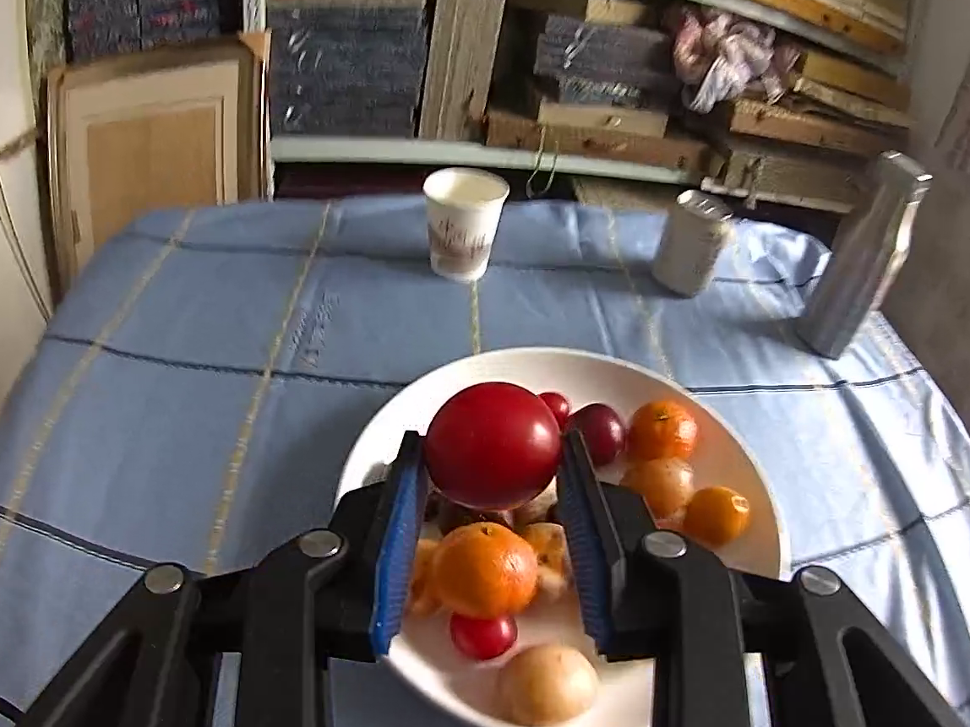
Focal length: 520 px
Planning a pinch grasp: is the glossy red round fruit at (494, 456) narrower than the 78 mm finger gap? yes
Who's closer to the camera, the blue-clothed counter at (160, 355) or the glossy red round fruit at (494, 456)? The glossy red round fruit is closer to the camera.
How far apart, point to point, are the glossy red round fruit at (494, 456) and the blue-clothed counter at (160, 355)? Around 35.4 cm.
